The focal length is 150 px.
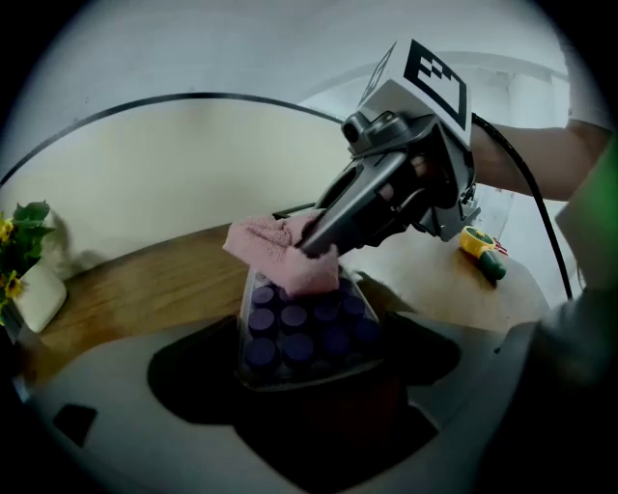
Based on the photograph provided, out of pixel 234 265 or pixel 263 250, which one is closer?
pixel 263 250

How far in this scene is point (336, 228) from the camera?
0.09 meters

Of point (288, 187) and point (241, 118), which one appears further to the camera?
point (288, 187)

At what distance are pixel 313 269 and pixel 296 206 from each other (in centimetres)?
29.4

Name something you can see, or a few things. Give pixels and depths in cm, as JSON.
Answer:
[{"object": "calculator", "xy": [300, 333], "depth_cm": 8.2}, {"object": "pink cloth", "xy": [278, 254], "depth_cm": 10.1}]

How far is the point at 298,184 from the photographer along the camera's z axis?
36.5 cm

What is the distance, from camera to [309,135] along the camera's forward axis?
0.32 meters

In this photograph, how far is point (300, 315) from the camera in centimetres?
9.3

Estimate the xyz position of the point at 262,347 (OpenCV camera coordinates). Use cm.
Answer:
(-2.8, 5.9, 7.1)

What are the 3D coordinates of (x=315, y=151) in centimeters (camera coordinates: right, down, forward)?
(1.0, -25.2, 35.3)

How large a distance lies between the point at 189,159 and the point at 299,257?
0.28m

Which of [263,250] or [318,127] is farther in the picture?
[318,127]

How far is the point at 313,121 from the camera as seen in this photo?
30.9cm

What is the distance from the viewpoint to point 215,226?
27.1cm

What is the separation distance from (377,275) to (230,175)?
0.31 meters

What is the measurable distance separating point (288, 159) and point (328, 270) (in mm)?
320

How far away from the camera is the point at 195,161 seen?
0.656 feet

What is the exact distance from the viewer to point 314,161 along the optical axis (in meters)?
0.36
